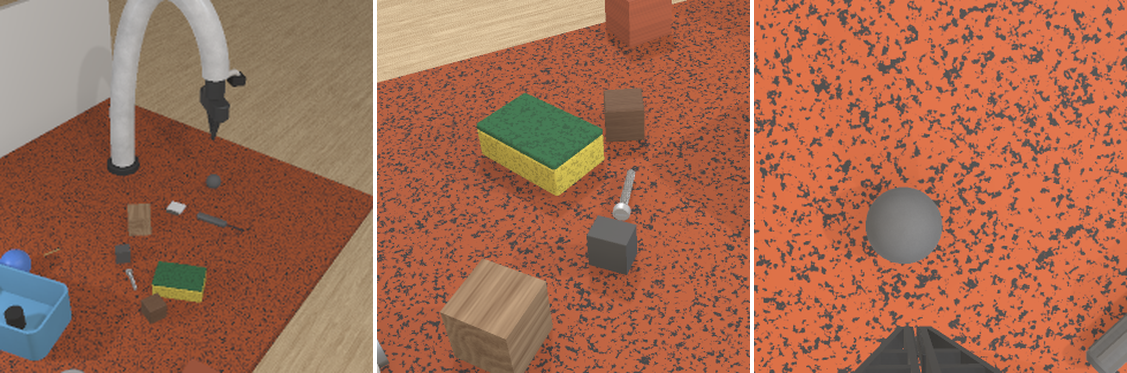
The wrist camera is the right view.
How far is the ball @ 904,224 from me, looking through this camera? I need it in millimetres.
251 mm
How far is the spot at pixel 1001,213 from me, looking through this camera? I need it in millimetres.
297 mm
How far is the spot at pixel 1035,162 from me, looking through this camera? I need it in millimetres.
297 mm
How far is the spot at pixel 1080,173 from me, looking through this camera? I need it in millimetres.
300 mm
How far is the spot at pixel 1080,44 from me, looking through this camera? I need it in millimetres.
293 mm
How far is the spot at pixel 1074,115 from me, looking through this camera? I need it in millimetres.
296 mm
